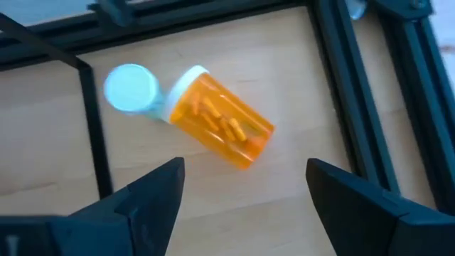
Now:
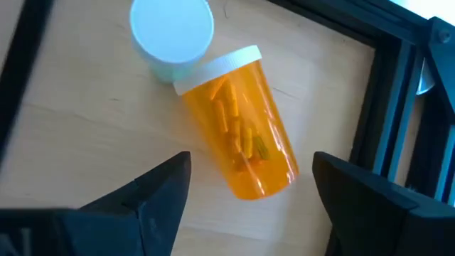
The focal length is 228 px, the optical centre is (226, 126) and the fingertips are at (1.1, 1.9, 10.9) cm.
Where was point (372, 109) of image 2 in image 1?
[327, 52]
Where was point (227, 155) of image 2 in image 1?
[220, 147]
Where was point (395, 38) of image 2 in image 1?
out of view
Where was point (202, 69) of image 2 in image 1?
[168, 100]
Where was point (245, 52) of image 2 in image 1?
[190, 73]
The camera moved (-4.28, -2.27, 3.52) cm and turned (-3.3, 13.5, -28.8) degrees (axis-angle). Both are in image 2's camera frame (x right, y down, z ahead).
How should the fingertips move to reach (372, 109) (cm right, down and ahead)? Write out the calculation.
Same point in image 1: (327, 52)
Lens distortion: small
Without the rotation = (327, 52) rotated by (3.3, -13.5, 28.8) degrees = (295, 86)
Disparity in x = 295 - 372 = -77 px
Pixels from centre = 295 - 226 = 69 px
Depth = (focal length · move right - pixels from centre · move ahead) / disparity = (228 · (-4.28) - 69 · 3.52) / (-77) = (-975.84 - 242.88) / (-77) = -1218.72 / (-77) = 15.8 cm
Right of the camera = (x - centre x) · depth / focal length = (372 - 226) · 15.8 / 228 = 10.1 cm
Down from the camera = (y - centre y) · depth / focal length = (109 - 126) · 15.8 / 228 = -1.2 cm
Offset = (right, down, depth) - fingertips = (10.1, -1.2, 15.8) - (1.1, 1.9, 10.9) = (9.0, -3.1, 4.9) cm
Between the fingers? no
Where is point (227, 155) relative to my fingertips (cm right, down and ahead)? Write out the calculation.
Same point in image 1: (220, 147)
Lens distortion: small
Without the rotation = (220, 147) rotated by (3.3, -13.5, 28.8) degrees = (161, 116)
Disparity in x = 161 - 227 = -66 px
Pixels from centre = 161 - 226 = -65 px
Depth = (focal length · move right - pixels from centre · move ahead) / disparity = (228 · (-4.28) - (-65) · 3.52) / (-66) = (-975.84 - (-228.8)) / (-66) = -747.04 / (-66) = 11.3 cm
Right of the camera = (x - centre x) · depth / focal length = (227 - 226) · 11.3 / 228 = 0.0 cm
Down from the camera = (y - centre y) · depth / focal length = (155 - 126) · 11.3 / 228 = 1.4 cm
Offset = (right, down, depth) - fingertips = (0.0, 1.4, 11.3) - (1.1, 1.9, 10.9) = (-1.1, -0.5, 0.4) cm
Between the fingers? yes
